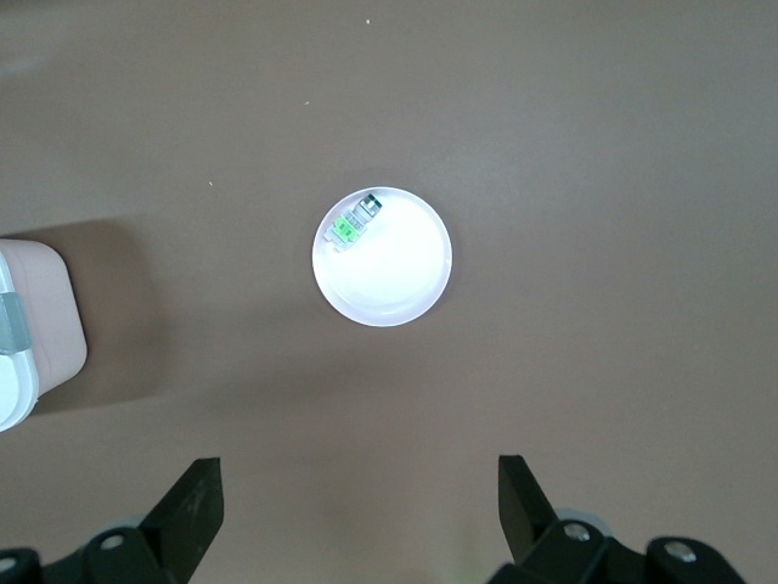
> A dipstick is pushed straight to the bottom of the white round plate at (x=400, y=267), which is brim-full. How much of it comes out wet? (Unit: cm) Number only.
1.5
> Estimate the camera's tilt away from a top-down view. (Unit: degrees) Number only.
8
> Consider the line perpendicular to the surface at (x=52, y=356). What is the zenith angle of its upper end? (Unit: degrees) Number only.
80
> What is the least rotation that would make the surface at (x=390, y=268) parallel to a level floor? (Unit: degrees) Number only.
2
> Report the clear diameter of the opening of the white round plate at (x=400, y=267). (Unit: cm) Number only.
17.2
